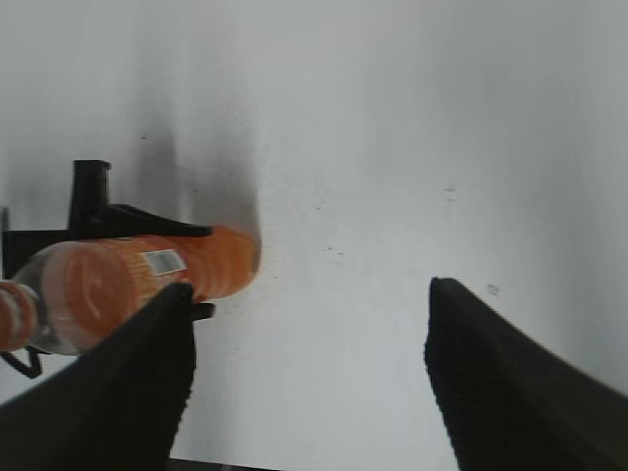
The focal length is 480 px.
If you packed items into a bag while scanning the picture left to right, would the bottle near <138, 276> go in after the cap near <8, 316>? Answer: yes
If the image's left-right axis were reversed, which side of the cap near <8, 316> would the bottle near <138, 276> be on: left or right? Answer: left
